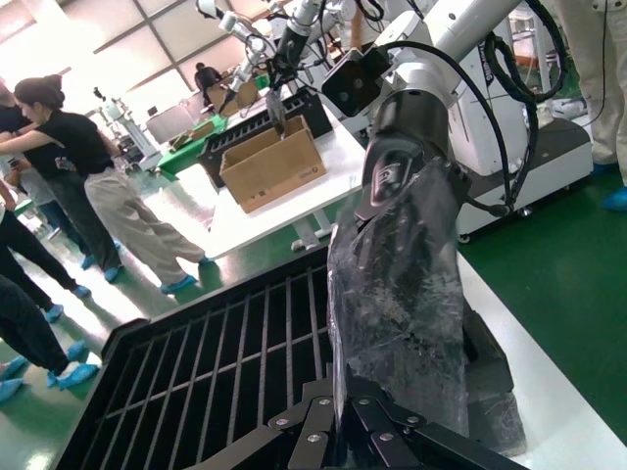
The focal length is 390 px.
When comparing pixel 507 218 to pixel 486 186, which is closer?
pixel 486 186

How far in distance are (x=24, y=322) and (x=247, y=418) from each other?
2.326m

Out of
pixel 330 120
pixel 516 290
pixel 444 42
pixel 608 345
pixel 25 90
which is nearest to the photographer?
pixel 444 42

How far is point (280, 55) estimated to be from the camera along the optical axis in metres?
1.156

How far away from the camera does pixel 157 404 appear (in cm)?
54.7

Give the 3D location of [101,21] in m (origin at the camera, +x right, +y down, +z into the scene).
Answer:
(-3.355, -3.387, 6.065)

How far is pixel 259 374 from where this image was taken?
517mm

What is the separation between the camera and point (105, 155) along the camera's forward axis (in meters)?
2.511

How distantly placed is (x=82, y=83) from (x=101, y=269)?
4461mm

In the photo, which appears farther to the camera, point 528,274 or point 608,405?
point 528,274

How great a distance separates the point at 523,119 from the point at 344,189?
0.897m

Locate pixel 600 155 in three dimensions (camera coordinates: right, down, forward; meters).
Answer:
(1.260, -0.340, 1.659)

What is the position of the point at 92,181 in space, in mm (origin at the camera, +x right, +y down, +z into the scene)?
(-1365, -321, 2378)

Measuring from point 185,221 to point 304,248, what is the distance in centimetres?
170.6

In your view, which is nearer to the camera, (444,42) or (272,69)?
(444,42)

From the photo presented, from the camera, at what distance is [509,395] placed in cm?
35.5

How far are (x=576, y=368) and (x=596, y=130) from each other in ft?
3.585

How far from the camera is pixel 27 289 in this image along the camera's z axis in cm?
300.6

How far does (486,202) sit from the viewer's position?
1.545 meters

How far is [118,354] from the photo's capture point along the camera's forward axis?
0.660 metres

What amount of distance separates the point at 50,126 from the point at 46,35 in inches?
197.51

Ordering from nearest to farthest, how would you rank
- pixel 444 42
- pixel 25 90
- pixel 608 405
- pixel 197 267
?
pixel 444 42, pixel 608 405, pixel 25 90, pixel 197 267

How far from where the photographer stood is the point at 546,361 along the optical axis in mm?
472
